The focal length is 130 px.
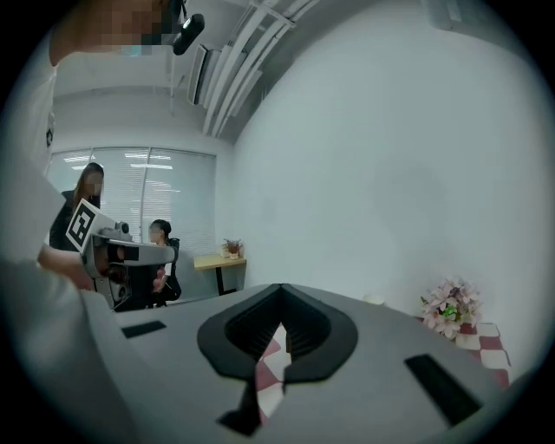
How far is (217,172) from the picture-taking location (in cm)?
195.1

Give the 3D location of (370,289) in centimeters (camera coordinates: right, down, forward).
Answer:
(37.8, 28.2, 45.1)

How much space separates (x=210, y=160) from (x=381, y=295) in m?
2.520

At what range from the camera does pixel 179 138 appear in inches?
62.80

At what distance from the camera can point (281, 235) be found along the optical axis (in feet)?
3.120

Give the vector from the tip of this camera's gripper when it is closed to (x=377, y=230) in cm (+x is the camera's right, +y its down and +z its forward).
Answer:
(38.5, -2.0, 33.6)

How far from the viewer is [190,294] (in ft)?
5.296

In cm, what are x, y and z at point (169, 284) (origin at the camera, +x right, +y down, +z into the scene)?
(-124.6, 70.4, 114.2)

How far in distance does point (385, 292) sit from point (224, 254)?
169.4 cm

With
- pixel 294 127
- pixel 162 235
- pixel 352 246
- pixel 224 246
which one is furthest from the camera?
pixel 224 246

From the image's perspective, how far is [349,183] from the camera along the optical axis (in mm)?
533

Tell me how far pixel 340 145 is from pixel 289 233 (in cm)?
60.4

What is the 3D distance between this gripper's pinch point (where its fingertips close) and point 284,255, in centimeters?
84.3

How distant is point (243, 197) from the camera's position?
1570 millimetres

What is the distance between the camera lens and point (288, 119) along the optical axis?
0.863 m

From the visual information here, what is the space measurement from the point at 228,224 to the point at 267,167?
1269 mm

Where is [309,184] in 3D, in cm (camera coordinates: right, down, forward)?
(16.7, -21.5, 73.1)

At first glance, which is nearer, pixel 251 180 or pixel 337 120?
pixel 337 120

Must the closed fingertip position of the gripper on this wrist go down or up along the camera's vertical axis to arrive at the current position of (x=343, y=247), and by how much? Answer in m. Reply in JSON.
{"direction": "down", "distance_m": 0.066}

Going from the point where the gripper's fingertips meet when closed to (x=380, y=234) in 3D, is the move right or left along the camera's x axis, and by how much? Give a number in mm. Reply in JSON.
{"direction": "right", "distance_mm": 391}

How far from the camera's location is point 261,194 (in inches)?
46.82

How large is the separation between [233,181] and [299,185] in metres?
1.467

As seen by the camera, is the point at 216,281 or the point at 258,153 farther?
the point at 216,281

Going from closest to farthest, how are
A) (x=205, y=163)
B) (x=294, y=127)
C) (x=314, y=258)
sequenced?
(x=314, y=258) → (x=294, y=127) → (x=205, y=163)

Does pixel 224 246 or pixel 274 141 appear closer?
pixel 274 141

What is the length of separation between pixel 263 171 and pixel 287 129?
428 mm

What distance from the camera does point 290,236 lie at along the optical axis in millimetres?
876
